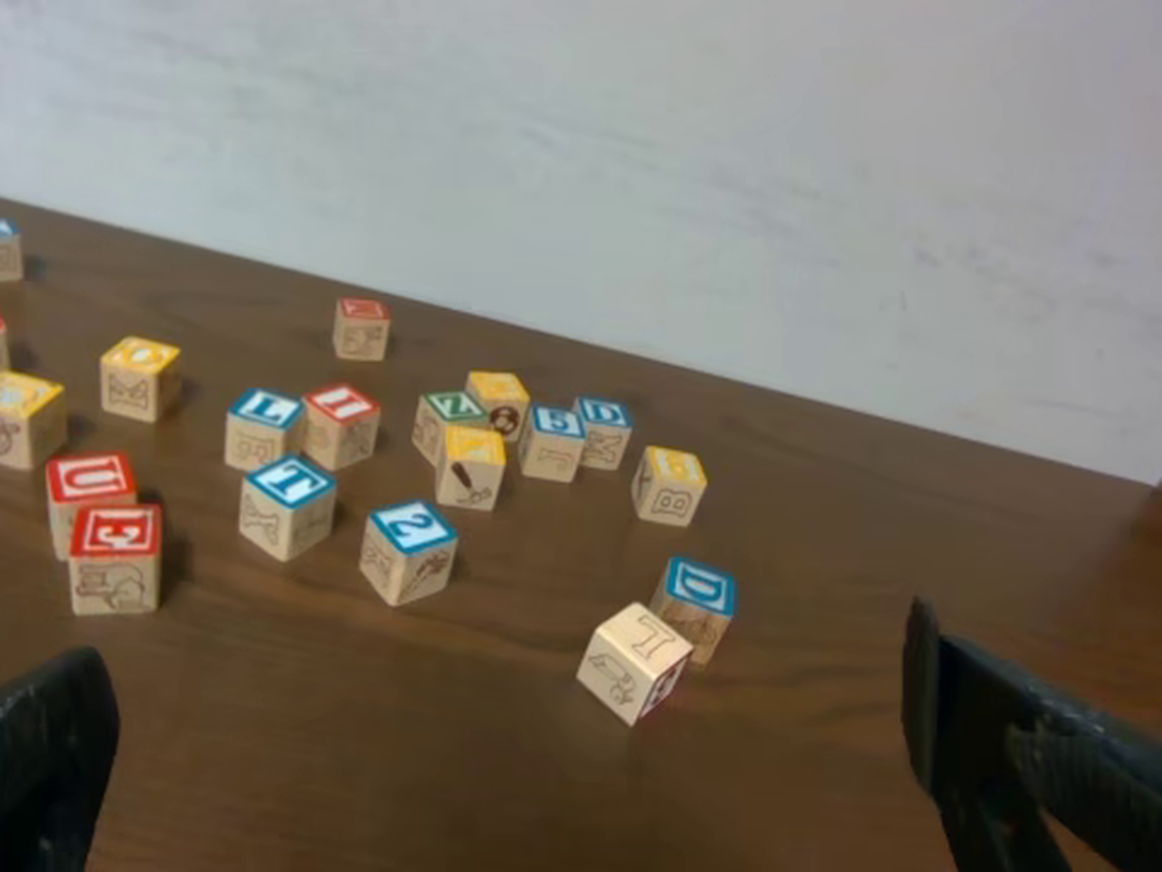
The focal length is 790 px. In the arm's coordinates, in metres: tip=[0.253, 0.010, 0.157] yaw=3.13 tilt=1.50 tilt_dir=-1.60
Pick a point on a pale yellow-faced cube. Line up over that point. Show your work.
Pale yellow-faced cube: at (141, 376)
Where the gripper would land: below the image
Error right in the image ≈ -0.159 m
Error up in the image ≈ 0.290 m
Image right, in the arm's axes = (cos(yaw), sin(yaw)) = (cos(3.13), sin(3.13)) = (-1.000, 0.012)
Image up, in the arm's axes = (-sin(yaw), cos(yaw)) = (-0.012, -1.000)
Move = error right * image right + error up * image up = -0.159 * (-1.000, 0.012) + 0.290 * (-0.012, -1.000) = (0.156, -0.292) m
New position = tip + move = (0.253, 0.010) + (0.156, -0.292) = (0.409, -0.282) m
Length of the move = sqrt(0.156^2 + (-0.292)^2) = 0.331 m
Already lined up (within 0.02 m)? 0.331 >= 0.02, so no
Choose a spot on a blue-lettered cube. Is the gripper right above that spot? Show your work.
Blue-lettered cube: at (286, 488)
Where the gripper would land: below the image
Error right in the image ≈ -0.070 m
Error up in the image ≈ 0.218 m
Image right, in the arm's axes = (cos(yaw), sin(yaw)) = (cos(3.13), sin(3.13)) = (-1.000, 0.012)
Image up, in the arm's axes = (-sin(yaw), cos(yaw)) = (-0.012, -1.000)
Move = error right * image right + error up * image up = -0.070 * (-1.000, 0.012) + 0.218 * (-0.012, -1.000) = (0.067, -0.219) m
New position = tip + move = (0.253, 0.010) + (0.067, -0.219) = (0.320, -0.209) m
Length of the move = sqrt(0.067^2 + (-0.219)^2) = 0.229 m
Lined up (within 0.02 m)? 0.229 >= 0.02, so no
